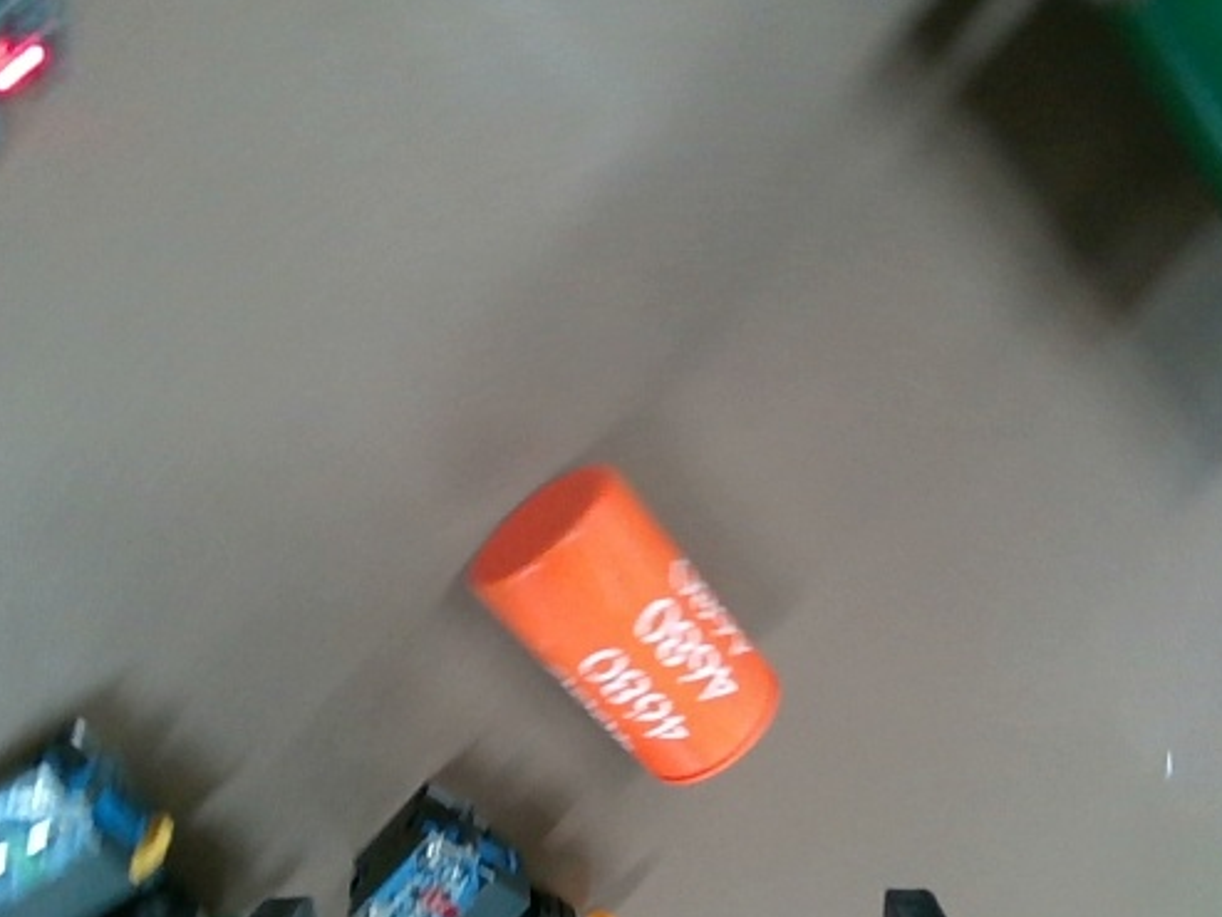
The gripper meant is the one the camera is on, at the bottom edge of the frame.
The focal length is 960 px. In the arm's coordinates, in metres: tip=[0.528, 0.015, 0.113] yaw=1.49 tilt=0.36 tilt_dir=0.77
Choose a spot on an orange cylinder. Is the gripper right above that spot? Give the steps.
Orange cylinder: at (630, 623)
Going straight down, the gripper lands at: (513, 639)
Error right in the picture: about 0.025 m
Error up in the picture: about 0.019 m
Picture right, in the arm's axes = (cos(yaw), sin(yaw)) = (cos(1.49), sin(1.49)) = (0.081, 0.997)
Picture up, in the arm's axes = (-sin(yaw), cos(yaw)) = (-0.997, 0.081)
Move = error right * picture right + error up * picture up = 0.025 * (0.081, 0.997) + 0.019 * (-0.997, 0.081) = (-0.017, 0.026) m
Goal = tip + move = (0.528, 0.015) + (-0.017, 0.026) = (0.511, 0.041) m
Length of the move = sqrt((-0.017)^2 + 0.026^2) = 0.031 m
Lined up (within 0.02 m)? 0.031 >= 0.02, so no
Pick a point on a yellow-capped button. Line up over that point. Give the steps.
Yellow-capped button: at (482, 913)
Going straight down, the gripper lands at: (513, 639)
Error right in the picture: about -0.018 m
Error up in the picture: about -0.069 m
Picture right, in the arm's axes = (cos(yaw), sin(yaw)) = (cos(1.49), sin(1.49)) = (0.081, 0.997)
Picture up, in the arm's axes = (-sin(yaw), cos(yaw)) = (-0.997, 0.081)
Move = error right * picture right + error up * picture up = -0.018 * (0.081, 0.997) + (-0.069) * (-0.997, 0.081) = (0.067, -0.024) m
Goal = tip + move = (0.528, 0.015) + (0.067, -0.024) = (0.595, -0.009) m
Length of the move = sqrt(0.067^2 + (-0.024)^2) = 0.071 m
Lined up before the move (within 0.02 m)? 0.071 >= 0.02, so no
